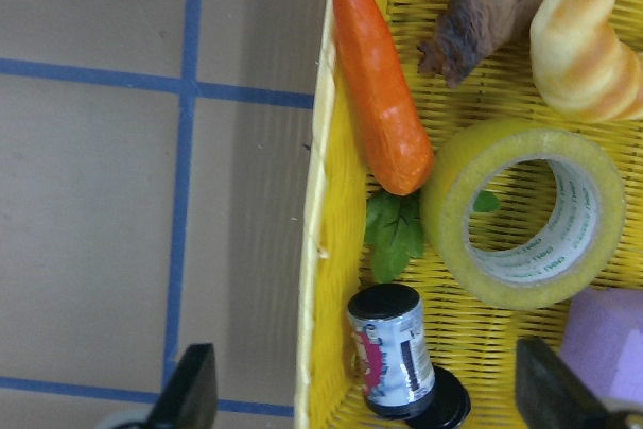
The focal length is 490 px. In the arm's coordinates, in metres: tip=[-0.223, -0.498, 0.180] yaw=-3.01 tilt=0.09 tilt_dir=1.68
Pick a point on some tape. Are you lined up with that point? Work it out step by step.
Tape: pixel (541, 272)
Going straight down, the gripper lands at: (346, 227)
Gap right in the image ≈ 0.120 m
Gap up in the image ≈ -0.029 m
Image right, in the arm's axes = (cos(yaw), sin(yaw)) = (cos(-3.01), sin(-3.01)) = (-0.991, -0.131)
Image up, in the arm's axes = (-sin(yaw), cos(yaw)) = (0.131, -0.991)
Move = gap right * image right + gap up * image up = 0.120 * (-0.991, -0.131) + (-0.029) * (0.131, -0.991) = (-0.123, 0.013) m
New position = tip + move = (-0.223, -0.498) + (-0.123, 0.013) = (-0.346, -0.485) m
Length of the move = sqrt((-0.123)^2 + 0.013^2) = 0.124 m
Lined up (within 0.02 m)? 0.124 >= 0.02, so no
